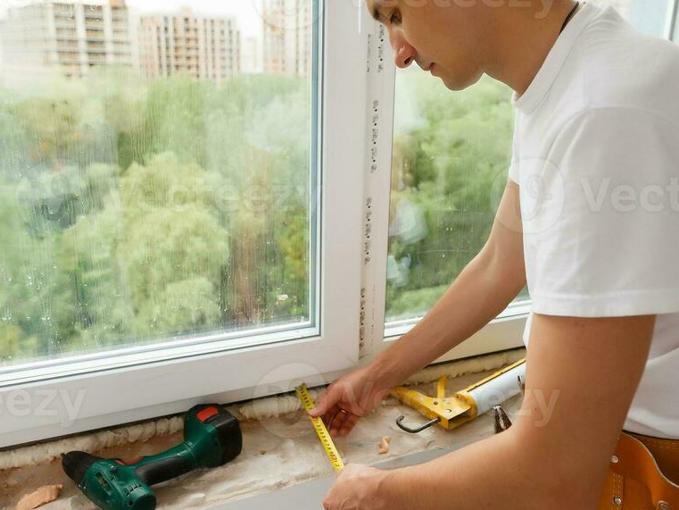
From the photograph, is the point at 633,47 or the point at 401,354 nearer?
the point at 633,47

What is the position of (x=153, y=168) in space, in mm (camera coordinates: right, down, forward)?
(-323, -152, 1012)

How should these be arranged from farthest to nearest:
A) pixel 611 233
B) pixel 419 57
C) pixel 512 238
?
pixel 512 238
pixel 419 57
pixel 611 233

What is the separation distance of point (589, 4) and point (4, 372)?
3.52 ft

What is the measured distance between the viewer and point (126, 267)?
1.05 m

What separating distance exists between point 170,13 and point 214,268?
455 millimetres

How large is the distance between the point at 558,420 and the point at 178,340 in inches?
28.9

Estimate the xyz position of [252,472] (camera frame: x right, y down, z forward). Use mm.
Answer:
(-153, 380, 1056)

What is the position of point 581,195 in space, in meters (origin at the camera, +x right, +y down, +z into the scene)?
(0.25, -0.06, 0.59)

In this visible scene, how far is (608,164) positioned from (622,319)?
0.16m

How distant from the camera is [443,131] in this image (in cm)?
123

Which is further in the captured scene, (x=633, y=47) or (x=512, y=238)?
(x=512, y=238)

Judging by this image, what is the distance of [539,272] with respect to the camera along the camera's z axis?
0.65 metres

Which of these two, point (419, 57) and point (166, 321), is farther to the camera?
point (166, 321)

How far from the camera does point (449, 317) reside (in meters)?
1.09

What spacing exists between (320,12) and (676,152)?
0.65 m

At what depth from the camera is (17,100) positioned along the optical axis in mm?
904

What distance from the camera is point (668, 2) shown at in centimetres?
132

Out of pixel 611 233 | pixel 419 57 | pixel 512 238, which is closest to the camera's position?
pixel 611 233

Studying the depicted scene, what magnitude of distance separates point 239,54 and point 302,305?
503mm

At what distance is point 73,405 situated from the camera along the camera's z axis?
40.8 inches

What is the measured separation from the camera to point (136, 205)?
1.02m

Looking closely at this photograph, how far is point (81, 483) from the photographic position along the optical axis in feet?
3.13
